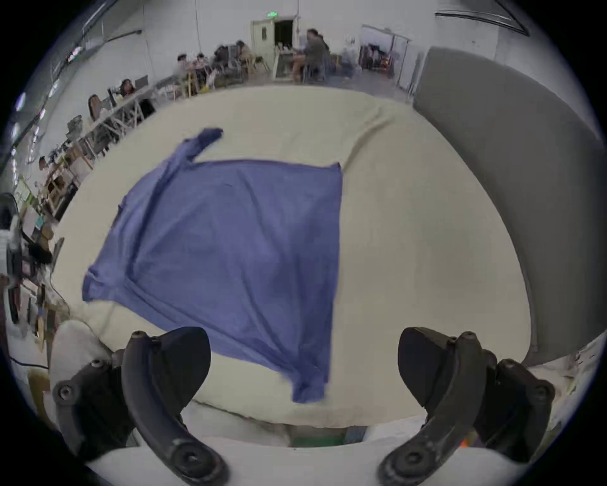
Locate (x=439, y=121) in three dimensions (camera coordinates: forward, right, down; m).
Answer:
(0.603, 0.695, -0.619)

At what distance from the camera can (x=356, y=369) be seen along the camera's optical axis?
190 mm

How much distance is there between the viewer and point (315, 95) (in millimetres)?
732

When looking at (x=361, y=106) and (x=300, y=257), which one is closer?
(x=300, y=257)

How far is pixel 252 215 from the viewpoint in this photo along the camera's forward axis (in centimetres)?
30.7

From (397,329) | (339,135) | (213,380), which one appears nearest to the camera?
(213,380)

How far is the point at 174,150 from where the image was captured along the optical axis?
44.7cm

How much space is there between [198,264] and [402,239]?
35.0 cm

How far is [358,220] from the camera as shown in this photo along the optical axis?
1.013 ft

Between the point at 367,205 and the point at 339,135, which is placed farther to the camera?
the point at 339,135

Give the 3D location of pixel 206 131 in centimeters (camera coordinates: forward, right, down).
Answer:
(48.7, -33.6, -38.7)

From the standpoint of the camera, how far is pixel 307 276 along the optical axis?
0.255m

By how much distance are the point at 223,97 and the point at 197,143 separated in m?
0.671

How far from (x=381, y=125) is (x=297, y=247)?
0.618 meters

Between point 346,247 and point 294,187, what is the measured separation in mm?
157

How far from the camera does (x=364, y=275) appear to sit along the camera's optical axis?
257mm

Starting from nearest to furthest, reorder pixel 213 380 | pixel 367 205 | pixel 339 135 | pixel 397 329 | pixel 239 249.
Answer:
pixel 213 380 < pixel 397 329 < pixel 239 249 < pixel 367 205 < pixel 339 135

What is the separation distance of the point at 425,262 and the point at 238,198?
365 millimetres

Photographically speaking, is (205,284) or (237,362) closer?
(237,362)

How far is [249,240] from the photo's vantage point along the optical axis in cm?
28.1

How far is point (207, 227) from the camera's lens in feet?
0.960

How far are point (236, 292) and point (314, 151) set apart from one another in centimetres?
36.9

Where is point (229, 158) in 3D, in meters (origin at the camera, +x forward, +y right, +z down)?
(0.400, -0.186, -0.213)
